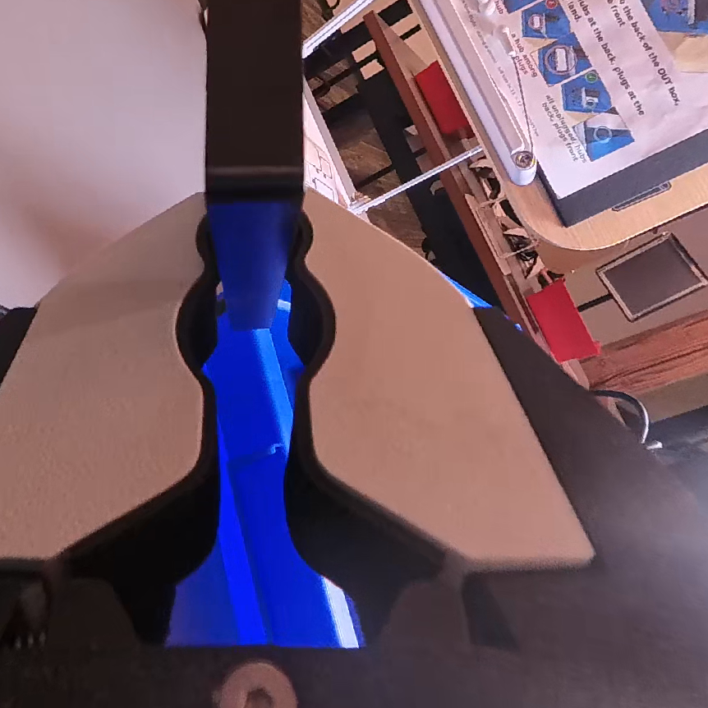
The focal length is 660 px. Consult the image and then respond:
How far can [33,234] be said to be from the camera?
231 mm

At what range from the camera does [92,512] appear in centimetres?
6.8

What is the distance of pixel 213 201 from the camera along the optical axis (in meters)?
0.078

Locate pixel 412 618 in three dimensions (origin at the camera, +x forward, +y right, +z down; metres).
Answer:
(0.064, 0.004, 0.022)

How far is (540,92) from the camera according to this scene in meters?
0.443

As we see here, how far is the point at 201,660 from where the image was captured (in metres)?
0.055

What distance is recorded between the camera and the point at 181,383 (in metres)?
0.082

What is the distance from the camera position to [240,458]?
25.0 centimetres

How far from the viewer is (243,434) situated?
0.821ft

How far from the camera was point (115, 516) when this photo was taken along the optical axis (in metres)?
0.068
